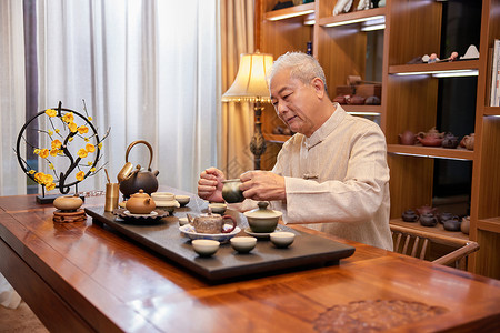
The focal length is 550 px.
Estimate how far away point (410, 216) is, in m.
3.31
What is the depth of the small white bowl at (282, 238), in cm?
150.4
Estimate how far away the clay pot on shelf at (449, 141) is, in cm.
301.0
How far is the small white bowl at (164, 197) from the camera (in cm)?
206.4
